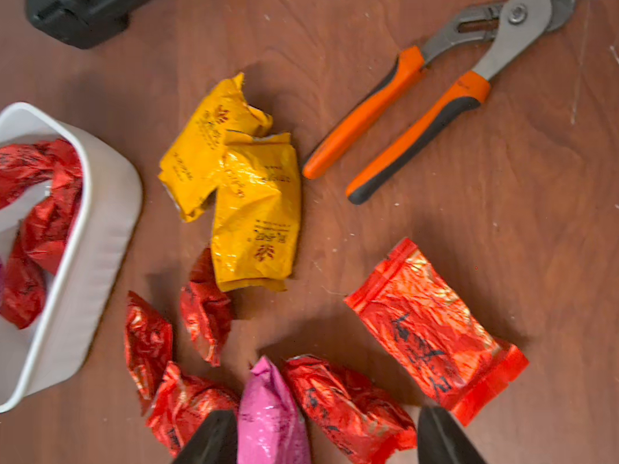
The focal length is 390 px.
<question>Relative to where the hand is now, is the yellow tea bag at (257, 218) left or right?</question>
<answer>left</answer>
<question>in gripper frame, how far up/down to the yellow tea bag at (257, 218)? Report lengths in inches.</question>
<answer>down 1.2 inches</answer>
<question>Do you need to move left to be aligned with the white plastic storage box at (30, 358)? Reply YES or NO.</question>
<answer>YES</answer>
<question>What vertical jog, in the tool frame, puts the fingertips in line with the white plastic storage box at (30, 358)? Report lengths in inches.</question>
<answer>down 6.2 inches</answer>
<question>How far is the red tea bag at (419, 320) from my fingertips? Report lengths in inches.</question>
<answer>about 5.6 inches</answer>
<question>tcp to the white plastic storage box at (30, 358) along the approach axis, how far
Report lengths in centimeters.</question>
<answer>about 17.4 centimeters</answer>
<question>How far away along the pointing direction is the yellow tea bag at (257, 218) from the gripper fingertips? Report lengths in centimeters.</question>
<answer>about 16.7 centimeters</answer>
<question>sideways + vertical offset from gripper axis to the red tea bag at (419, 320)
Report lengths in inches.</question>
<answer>right 2.0 inches, down 2.6 inches</answer>
